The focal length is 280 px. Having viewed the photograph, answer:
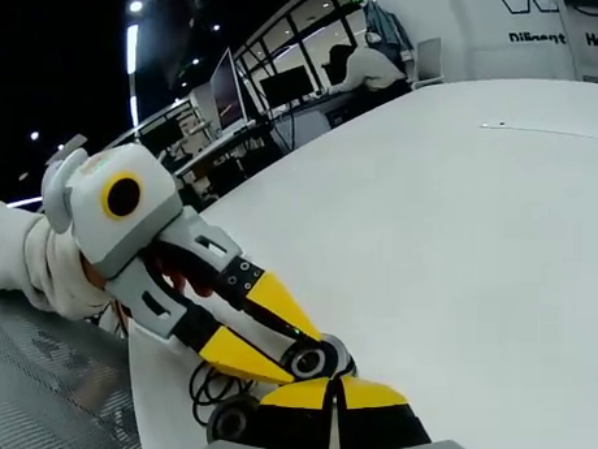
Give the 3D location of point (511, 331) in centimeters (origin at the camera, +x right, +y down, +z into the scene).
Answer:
(11.0, 5.4, 10.4)

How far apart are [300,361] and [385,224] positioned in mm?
153

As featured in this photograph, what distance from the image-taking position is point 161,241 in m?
0.17

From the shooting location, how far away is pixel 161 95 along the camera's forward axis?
425.7cm

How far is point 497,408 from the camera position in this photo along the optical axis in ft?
0.25

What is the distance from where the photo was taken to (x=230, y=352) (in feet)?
0.40

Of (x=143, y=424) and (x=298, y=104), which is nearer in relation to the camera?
(x=143, y=424)

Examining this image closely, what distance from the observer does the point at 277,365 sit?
124 millimetres

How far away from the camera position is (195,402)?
0.511 ft

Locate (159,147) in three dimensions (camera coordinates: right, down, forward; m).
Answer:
(-1.895, -1.060, 3.293)

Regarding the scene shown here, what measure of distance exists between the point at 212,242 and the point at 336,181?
0.26m

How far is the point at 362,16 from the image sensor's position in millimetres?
2685

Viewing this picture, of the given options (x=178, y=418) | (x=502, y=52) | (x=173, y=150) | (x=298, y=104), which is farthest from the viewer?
(x=173, y=150)

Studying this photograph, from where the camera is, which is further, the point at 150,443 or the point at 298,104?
the point at 298,104

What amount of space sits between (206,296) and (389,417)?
0.16 m

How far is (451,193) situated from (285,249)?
6.99 inches

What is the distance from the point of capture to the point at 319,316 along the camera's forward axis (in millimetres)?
182

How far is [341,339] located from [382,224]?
123mm

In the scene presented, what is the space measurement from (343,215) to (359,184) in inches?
2.96

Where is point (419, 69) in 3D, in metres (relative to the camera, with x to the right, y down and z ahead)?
(0.997, -1.375, 1.959)

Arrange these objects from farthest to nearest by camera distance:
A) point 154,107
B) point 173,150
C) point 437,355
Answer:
point 154,107
point 173,150
point 437,355

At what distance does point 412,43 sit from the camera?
6.246ft

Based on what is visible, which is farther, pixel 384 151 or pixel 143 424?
pixel 384 151
